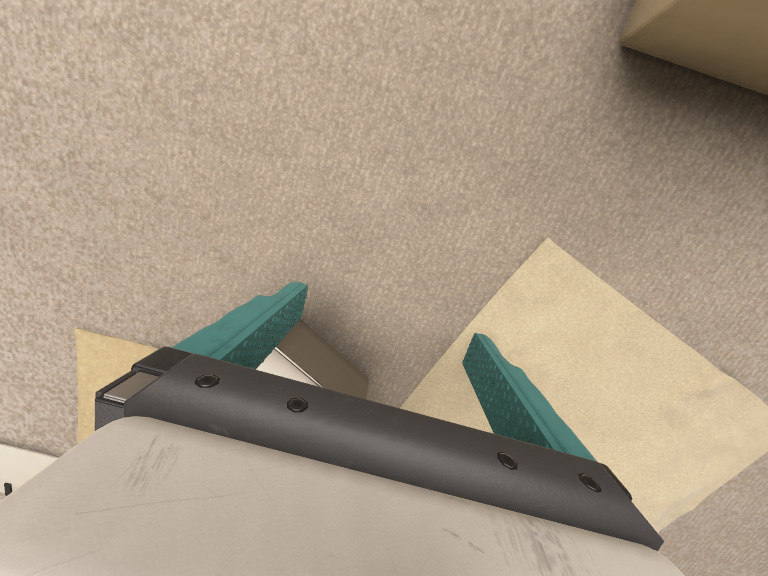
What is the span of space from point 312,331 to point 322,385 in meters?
0.050

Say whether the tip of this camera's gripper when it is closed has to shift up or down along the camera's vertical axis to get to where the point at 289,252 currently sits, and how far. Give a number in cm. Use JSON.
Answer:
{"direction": "up", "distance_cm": 5.0}

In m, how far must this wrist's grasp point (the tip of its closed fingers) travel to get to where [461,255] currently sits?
0.073

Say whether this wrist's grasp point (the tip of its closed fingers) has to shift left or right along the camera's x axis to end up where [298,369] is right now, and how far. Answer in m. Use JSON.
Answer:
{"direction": "left", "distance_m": 0.055}

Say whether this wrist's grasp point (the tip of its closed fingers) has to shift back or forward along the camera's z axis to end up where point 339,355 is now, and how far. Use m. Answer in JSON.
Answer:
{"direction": "forward", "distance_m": 0.034}

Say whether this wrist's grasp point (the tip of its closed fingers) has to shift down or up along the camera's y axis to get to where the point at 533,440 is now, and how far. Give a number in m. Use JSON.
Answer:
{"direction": "down", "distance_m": 0.031}

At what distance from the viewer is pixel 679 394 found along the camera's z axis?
0.223 metres

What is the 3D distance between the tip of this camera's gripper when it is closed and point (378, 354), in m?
0.049

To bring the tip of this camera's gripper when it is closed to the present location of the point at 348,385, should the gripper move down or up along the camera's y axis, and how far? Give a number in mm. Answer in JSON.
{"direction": "down", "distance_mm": 44}

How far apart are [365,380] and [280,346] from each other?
0.078 m

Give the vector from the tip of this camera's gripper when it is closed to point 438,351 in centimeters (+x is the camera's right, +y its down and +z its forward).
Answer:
(4.1, 2.6, 3.7)

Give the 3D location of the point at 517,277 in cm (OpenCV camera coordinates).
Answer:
(9.6, -0.8, 20.3)

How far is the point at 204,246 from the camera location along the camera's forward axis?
8.04 inches

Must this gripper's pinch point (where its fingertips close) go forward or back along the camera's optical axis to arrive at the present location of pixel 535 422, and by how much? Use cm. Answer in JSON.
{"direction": "back", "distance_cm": 8.0}

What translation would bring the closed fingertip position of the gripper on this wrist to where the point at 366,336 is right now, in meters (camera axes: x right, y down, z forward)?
(-0.016, 0.014, 0.035)

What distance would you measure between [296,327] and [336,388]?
52mm

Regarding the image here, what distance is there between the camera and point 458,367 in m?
0.224

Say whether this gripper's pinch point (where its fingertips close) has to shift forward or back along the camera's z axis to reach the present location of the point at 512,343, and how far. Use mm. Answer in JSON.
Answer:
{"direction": "forward", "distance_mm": 32}

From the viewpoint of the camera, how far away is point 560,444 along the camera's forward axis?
0.310 feet

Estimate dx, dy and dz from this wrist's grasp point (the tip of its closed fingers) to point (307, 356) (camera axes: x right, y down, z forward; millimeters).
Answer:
(-53, 21, 2)
